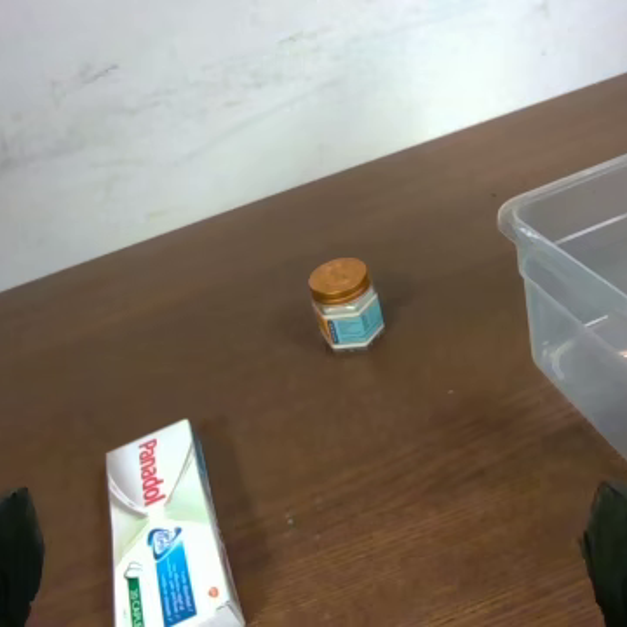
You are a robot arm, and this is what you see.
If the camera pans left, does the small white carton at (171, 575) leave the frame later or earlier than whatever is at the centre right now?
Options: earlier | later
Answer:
later
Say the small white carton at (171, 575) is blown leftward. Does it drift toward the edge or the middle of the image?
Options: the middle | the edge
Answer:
the edge
